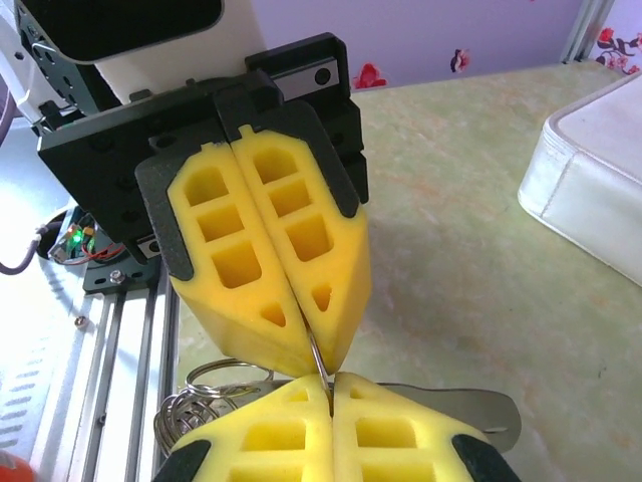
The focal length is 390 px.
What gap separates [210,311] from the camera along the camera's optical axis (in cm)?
9.1

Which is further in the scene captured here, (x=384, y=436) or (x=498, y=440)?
(x=498, y=440)

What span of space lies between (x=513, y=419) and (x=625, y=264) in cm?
19.2

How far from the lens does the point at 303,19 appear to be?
0.621 m

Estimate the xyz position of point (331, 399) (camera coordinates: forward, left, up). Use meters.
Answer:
(0.079, -0.002, -0.032)

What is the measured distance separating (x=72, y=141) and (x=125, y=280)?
0.976 ft

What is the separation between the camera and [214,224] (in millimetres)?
101

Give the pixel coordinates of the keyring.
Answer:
(317, 362)

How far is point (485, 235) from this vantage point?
0.410 m

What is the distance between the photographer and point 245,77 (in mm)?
127

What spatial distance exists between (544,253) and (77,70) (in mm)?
410

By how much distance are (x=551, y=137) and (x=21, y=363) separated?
52.4 centimetres

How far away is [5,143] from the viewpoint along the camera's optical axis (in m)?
0.573

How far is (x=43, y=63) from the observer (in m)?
0.236

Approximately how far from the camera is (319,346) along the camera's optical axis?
90mm

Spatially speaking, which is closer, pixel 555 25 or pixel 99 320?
pixel 99 320

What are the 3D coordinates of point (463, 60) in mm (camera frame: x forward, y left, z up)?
(728, -263, 339)

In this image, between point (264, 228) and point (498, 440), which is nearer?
point (264, 228)
